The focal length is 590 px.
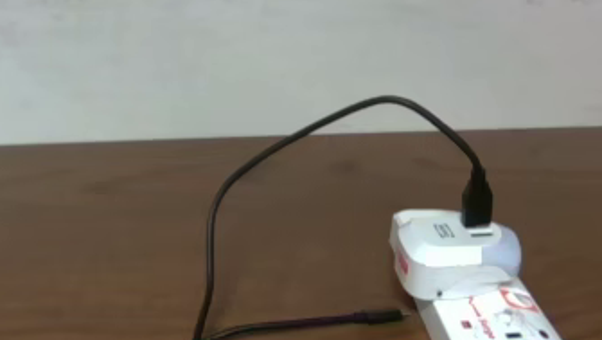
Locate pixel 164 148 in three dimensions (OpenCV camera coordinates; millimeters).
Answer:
(-138, -21, 587)

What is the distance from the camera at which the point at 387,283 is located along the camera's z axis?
38.9cm

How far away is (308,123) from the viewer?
24.28 inches

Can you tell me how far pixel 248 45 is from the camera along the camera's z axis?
0.575 metres

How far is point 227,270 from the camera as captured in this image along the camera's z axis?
40.2 centimetres

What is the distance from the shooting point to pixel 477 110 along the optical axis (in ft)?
2.054

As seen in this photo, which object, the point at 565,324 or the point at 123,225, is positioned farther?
the point at 123,225

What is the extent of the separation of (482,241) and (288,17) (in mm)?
308

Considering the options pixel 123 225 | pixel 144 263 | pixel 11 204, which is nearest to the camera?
pixel 144 263

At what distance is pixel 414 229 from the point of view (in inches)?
14.56

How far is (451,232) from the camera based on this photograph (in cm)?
36.2

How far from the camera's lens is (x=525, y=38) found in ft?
1.964

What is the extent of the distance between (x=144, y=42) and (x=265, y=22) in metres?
0.116

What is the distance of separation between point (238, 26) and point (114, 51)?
0.400ft

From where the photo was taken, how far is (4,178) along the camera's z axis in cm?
52.7

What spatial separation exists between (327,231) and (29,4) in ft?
1.141

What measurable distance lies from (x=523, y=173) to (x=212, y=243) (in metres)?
0.291

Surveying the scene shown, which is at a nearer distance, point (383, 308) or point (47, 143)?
point (383, 308)

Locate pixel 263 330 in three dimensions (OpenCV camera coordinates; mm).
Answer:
(-23, 97, 346)

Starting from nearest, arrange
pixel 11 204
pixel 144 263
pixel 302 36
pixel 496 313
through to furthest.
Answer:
pixel 496 313 → pixel 144 263 → pixel 11 204 → pixel 302 36

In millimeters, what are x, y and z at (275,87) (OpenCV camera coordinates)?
(-26, -82, 596)

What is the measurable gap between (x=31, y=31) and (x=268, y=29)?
0.224 meters

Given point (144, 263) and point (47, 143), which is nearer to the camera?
point (144, 263)
